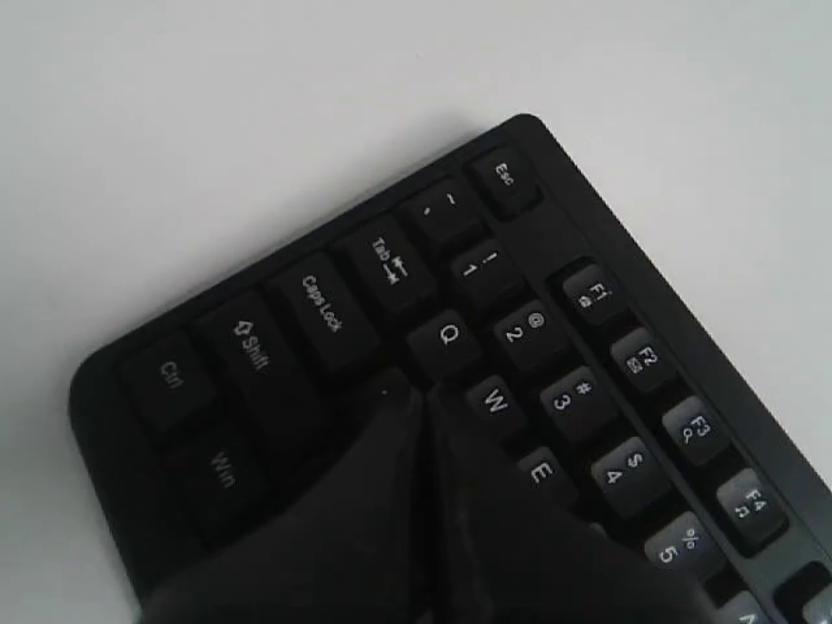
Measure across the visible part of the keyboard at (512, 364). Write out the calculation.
True size ≈ 15.2 cm
Edge pixels: (102, 348), (737, 373)
Size in the image = sqrt((737 - 102)^2 + (373 - 348)^2) = 635 px
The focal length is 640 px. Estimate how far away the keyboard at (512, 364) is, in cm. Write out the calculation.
Distance = focal length * true size / size in the image = 640 * 15.2 / 635 = 15.3 cm
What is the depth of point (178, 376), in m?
0.15
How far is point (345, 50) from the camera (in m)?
0.20
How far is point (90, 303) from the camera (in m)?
0.17
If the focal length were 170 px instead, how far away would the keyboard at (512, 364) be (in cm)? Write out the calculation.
Distance = focal length * true size / size in the image = 170 * 15.2 / 635 = 4.1 cm
